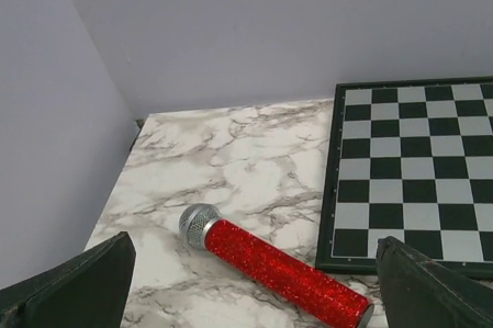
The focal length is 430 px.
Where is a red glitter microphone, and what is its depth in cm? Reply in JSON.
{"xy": [343, 308], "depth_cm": 37.8}
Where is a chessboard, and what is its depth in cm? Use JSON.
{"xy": [490, 173], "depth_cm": 46.7}
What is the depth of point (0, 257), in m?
0.451
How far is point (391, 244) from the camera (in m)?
0.135
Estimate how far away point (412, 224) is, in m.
0.442
